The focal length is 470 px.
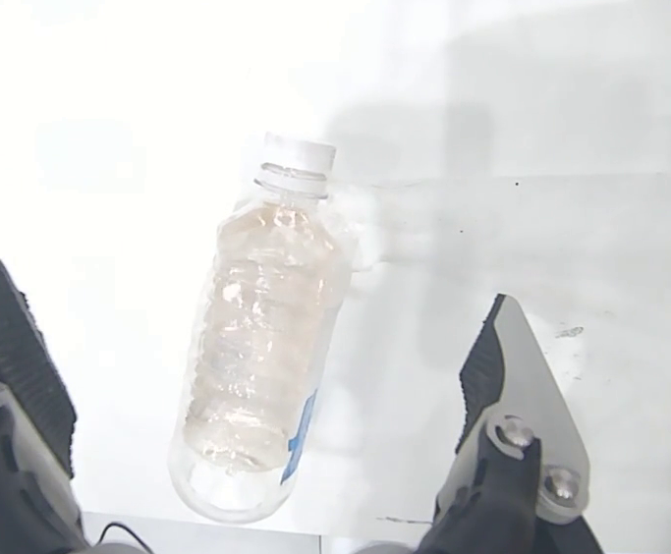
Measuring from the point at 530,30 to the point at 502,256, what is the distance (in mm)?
100

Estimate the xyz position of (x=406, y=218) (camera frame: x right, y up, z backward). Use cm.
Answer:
(3.4, 2.8, -23.7)

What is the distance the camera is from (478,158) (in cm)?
22.8

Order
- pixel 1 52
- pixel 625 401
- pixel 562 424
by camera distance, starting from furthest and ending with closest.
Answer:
pixel 625 401 > pixel 1 52 > pixel 562 424

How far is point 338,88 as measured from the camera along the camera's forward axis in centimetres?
21.7

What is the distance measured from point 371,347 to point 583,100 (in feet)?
0.493

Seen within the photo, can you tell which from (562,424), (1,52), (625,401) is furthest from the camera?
(625,401)

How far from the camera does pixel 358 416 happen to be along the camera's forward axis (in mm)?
274

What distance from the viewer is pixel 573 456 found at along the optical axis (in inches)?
3.74

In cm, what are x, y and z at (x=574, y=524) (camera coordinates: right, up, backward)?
(4.2, -4.3, -8.7)

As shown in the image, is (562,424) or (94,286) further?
(94,286)

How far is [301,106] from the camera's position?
219 mm

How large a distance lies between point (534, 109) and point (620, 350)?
0.431 ft

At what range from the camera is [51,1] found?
20.0cm

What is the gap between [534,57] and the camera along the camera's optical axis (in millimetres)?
215

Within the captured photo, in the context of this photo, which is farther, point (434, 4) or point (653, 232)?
point (653, 232)

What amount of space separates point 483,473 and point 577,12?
0.206m

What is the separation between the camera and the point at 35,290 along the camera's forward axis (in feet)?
0.809

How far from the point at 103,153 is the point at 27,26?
7.0 cm

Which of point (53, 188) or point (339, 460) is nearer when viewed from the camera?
point (53, 188)

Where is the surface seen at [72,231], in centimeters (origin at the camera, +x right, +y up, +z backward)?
(-14.2, 2.5, -23.6)

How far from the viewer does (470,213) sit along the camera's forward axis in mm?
237

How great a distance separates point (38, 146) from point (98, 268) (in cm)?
7.1
